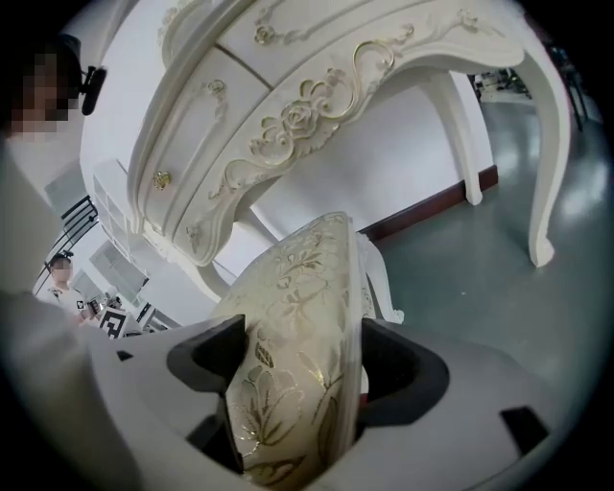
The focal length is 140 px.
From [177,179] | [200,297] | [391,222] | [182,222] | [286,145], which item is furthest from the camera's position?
[200,297]

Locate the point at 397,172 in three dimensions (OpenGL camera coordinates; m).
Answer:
(0.373, 0.302, -0.477)

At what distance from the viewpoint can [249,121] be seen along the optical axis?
0.129 metres

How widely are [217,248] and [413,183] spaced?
2.335 ft

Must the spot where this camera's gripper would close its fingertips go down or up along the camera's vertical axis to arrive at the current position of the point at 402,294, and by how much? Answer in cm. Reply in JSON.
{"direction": "down", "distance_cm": 13.7}

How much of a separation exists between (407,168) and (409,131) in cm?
14.0

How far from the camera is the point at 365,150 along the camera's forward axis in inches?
17.91

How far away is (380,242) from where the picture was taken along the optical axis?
68.9 cm

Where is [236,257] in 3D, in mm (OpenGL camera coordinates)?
(-499, -70, -1020)

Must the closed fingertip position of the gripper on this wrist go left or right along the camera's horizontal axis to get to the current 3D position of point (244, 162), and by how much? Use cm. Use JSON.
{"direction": "left", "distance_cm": 6.6}

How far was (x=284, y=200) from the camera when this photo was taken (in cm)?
65.9

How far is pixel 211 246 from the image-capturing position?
0.799 ft

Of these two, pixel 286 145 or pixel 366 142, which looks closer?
pixel 286 145

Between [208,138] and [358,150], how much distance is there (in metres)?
0.507

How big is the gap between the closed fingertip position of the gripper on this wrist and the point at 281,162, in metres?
0.161

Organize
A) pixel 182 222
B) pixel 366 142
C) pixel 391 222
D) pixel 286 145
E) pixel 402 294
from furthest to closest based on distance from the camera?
pixel 391 222 > pixel 402 294 > pixel 366 142 > pixel 182 222 > pixel 286 145

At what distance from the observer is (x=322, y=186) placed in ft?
1.915

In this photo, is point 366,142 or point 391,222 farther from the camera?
point 391,222

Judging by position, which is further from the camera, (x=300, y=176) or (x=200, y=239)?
(x=300, y=176)

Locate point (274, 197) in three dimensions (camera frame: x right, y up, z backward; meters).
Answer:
(-0.135, 0.240, -0.652)

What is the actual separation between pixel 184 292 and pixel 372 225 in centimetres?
128.5

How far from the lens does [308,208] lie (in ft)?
2.192

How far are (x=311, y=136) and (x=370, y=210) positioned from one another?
0.569 metres

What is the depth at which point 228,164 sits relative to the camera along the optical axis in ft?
0.523

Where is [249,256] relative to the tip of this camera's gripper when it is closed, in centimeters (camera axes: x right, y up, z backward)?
(-36.5, -0.6, -86.3)

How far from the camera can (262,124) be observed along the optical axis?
0.128m

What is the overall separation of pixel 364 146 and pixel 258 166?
0.486 m
